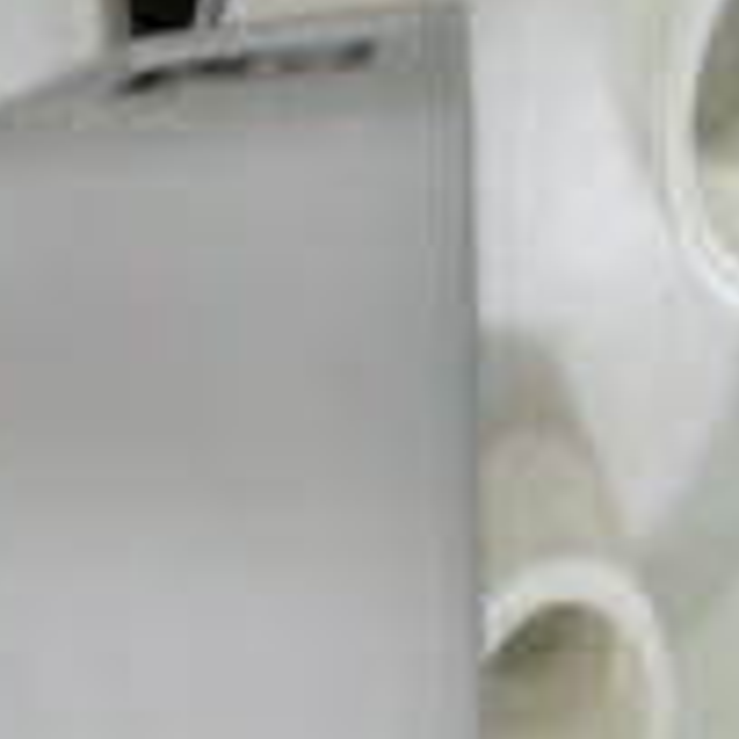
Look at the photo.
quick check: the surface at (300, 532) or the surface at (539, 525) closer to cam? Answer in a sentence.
The surface at (300, 532) is nearer the lens.
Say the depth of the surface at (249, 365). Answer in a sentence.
I'd estimate 6.2 cm.
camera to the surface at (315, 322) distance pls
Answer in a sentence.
It's 6.1 cm away.
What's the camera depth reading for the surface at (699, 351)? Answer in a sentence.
The camera is 17.5 cm from the surface at (699, 351).
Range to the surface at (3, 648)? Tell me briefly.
Around 6.6 cm.
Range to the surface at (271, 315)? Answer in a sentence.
It's 6.1 cm away.
